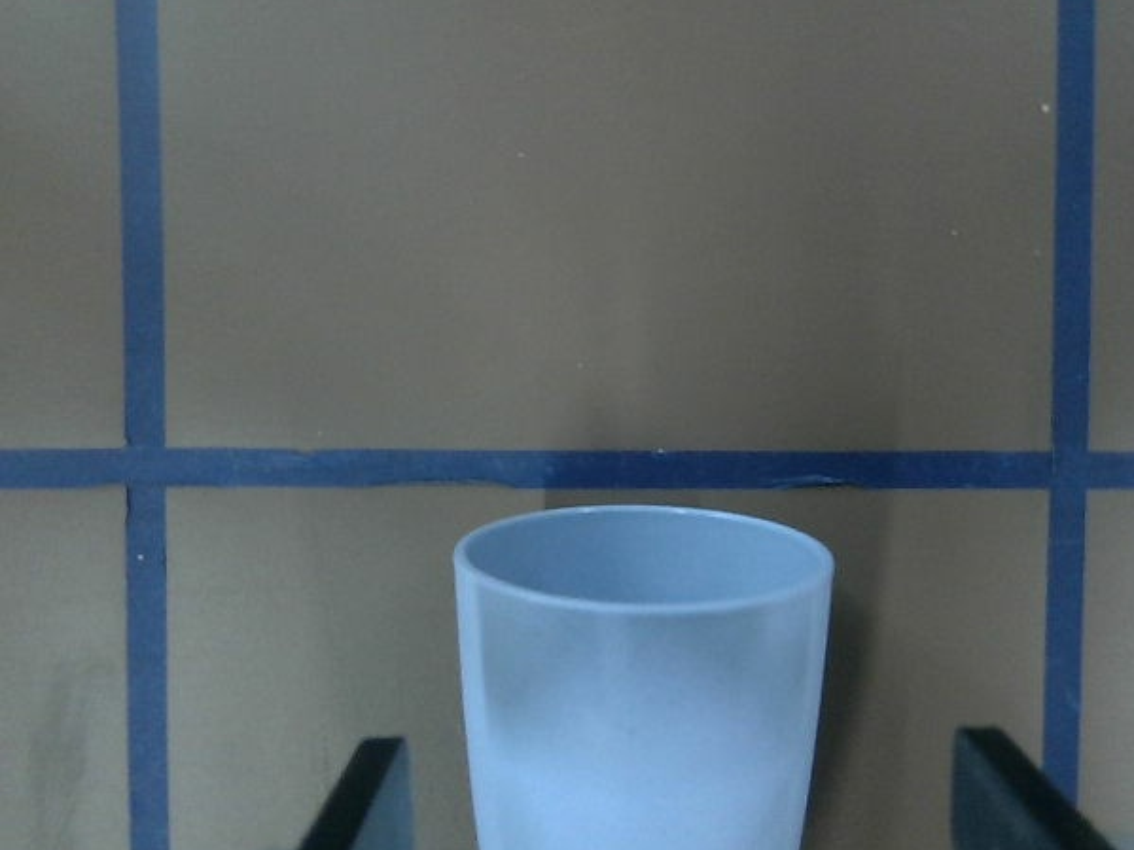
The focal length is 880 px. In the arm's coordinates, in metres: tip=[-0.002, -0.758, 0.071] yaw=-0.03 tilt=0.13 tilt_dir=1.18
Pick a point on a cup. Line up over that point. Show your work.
Cup: at (640, 640)
Where the gripper would land: (675, 751)
Gap right in the picture ≈ -0.006 m
Gap up in the picture ≈ 0.022 m
Picture right, in the arm's axes = (cos(yaw), sin(yaw)) = (cos(-0.03), sin(-0.03)) = (1.000, -0.030)
Picture up, in the arm's axes = (-sin(yaw), cos(yaw)) = (0.030, 1.000)
Move = gap right × picture right + gap up × picture up = -0.006 × (1.000, -0.030) + 0.022 × (0.030, 1.000) = (-0.005, 0.022) m
Goal = tip + move = (-0.002, -0.758) + (-0.005, 0.022) = (-0.007, -0.736) m
Distance to move = √((-0.005)² + 0.022²) = 0.023 m
Lined up already (within 0.02 m)? 0.023 ≥ 0.02, so no
